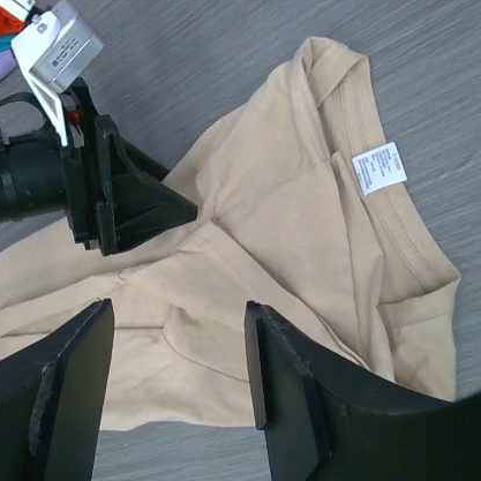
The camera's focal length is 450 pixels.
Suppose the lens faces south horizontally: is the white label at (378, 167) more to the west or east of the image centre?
west

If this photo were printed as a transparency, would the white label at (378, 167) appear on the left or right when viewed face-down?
left

